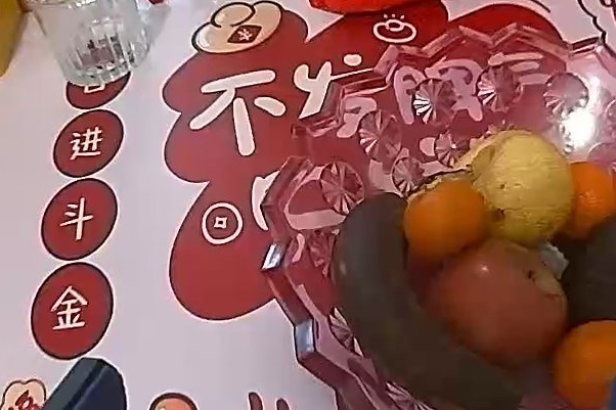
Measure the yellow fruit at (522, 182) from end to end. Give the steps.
Actual size ~ 6.1 cm
Edge pixels: (499, 132), (548, 238)
Size in the image = sqrt((548 - 499)**2 + (238 - 132)**2) = 117 px
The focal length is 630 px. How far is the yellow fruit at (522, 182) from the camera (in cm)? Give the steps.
Distance = focal length * actual size / size in the image = 630 * 6.1 / 117 = 32.8 cm
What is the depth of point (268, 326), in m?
0.336
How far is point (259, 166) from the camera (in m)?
0.405
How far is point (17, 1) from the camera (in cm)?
52.0
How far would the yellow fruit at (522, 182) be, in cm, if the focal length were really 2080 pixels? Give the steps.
Distance = focal length * actual size / size in the image = 2080 * 6.1 / 117 = 108.4 cm
